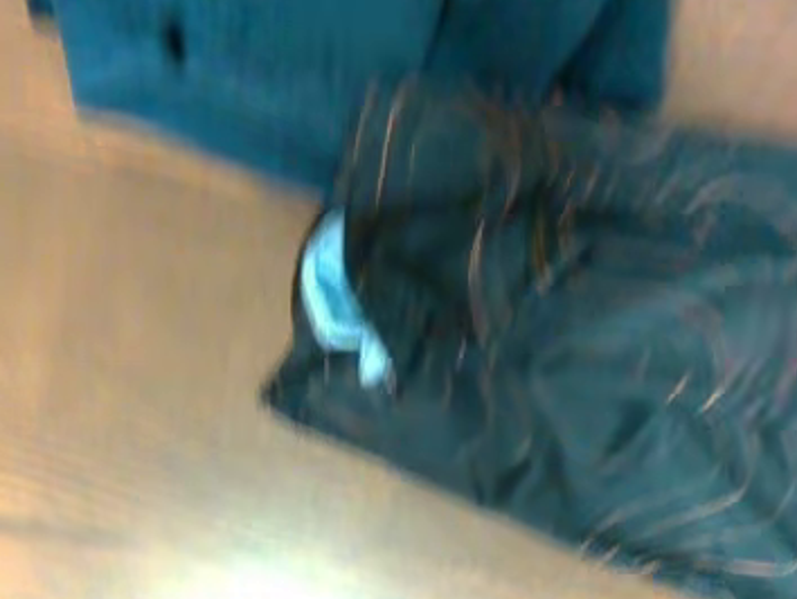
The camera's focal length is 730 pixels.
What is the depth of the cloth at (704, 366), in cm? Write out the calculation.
Physical size: about 21.1 cm
Opposite edges: (632, 571), (781, 149)
Size in pixels = sqrt((781 - 632)^2 + (571 - 149)^2) = 448 px
Distance = focal length * physical size / size in pixels = 730 * 21.1 / 448 = 34.4 cm
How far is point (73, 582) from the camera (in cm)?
36.1
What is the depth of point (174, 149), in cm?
37.7
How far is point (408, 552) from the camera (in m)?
0.345
